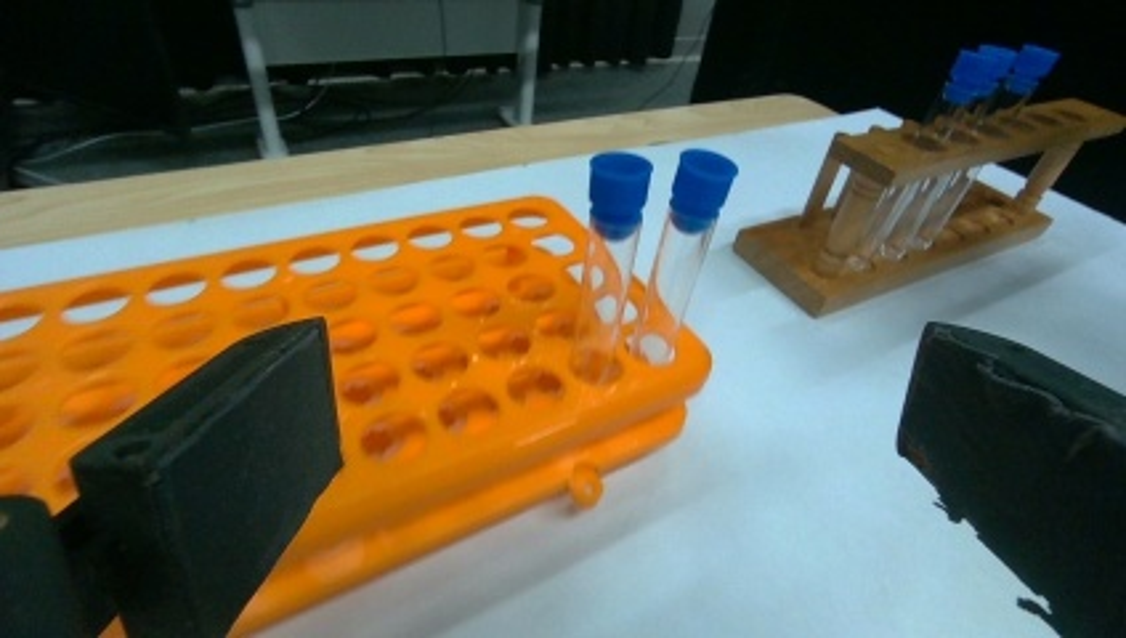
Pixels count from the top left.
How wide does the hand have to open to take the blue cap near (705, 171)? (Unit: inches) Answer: 0.6 inches.
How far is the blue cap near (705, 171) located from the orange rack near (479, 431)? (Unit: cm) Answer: 9.5 centimeters.
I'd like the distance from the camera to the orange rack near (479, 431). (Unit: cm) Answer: 16.5 centimeters.
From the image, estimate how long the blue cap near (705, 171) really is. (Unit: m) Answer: 0.023 meters.
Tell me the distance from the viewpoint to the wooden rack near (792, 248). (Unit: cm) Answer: 32.4 centimeters.
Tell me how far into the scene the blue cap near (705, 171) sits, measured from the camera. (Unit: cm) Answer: 15.2 centimeters.
